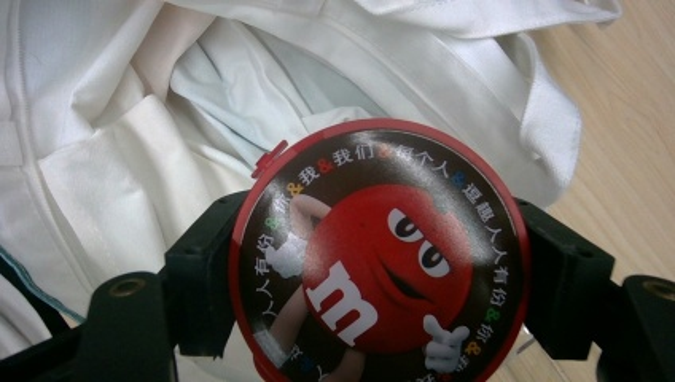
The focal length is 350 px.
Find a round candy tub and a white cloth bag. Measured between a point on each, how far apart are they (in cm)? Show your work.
Round candy tub: pixel (379, 252), depth ≈ 6.7 cm
White cloth bag: pixel (120, 136), depth ≈ 20.9 cm
Gap across the image ≈ 14.7 cm
Depth gap = 20.9 - 6.7 = 14.2 cm
Total distance = √(gap across the image² + depth gap²) = √(14.7² + 14.2²) = 20.4 cm
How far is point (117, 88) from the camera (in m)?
0.21
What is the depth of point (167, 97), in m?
0.24
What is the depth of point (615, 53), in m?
0.28
